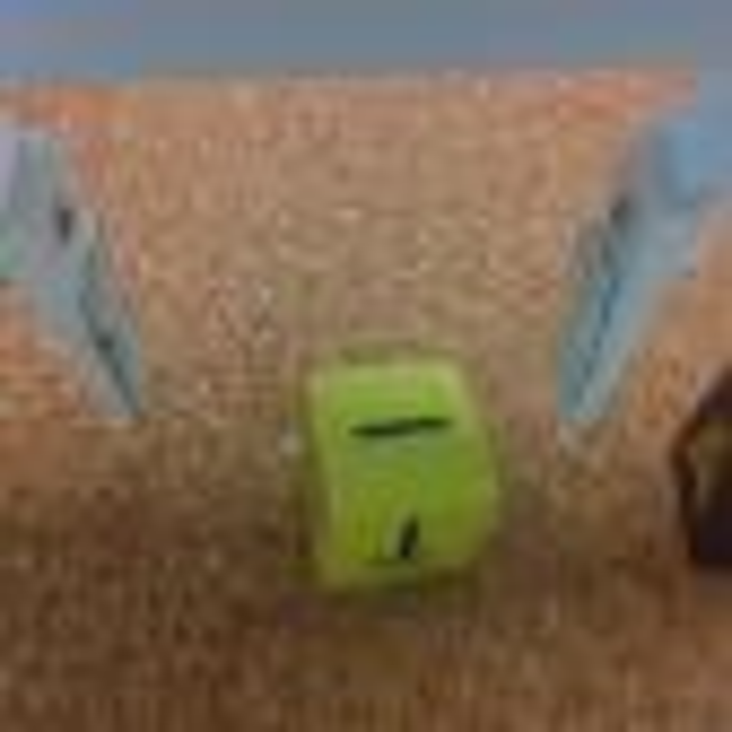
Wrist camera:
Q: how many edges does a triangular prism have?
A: nine edges
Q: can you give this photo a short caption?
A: A robot gripper hovers open near a yellow-green block with black marks.
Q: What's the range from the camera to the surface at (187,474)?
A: Looks like 21.4 centimeters.
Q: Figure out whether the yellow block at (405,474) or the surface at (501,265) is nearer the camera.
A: The yellow block at (405,474) sits closer.
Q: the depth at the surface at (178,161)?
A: About 27.7 centimeters.
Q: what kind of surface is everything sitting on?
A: a speckled brown, cork-like surface
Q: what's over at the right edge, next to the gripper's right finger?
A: A dark block with a yellow mark on it, partly cut off by the edge of the photo.
